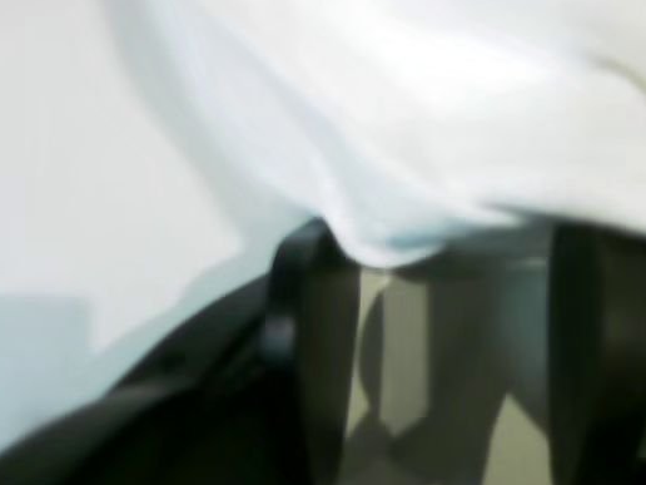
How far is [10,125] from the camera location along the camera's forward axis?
12.5 cm

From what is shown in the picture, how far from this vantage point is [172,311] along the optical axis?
0.127 meters

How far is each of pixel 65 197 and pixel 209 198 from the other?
24 millimetres

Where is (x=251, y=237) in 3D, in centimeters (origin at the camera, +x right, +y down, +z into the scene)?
(-1.1, 0.0, 11.9)

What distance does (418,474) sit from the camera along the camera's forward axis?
5.13 inches

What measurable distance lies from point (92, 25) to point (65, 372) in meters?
0.057

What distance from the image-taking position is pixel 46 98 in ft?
0.412

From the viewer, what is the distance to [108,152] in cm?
12.6

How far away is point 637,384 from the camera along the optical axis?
79mm

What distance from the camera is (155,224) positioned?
4.95 inches

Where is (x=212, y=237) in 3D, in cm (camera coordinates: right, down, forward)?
(-1.7, 0.0, 12.2)

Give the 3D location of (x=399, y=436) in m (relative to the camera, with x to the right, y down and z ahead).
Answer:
(0.015, 0.037, 0.129)

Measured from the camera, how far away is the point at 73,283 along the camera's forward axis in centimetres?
12.7

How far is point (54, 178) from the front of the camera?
4.96 inches
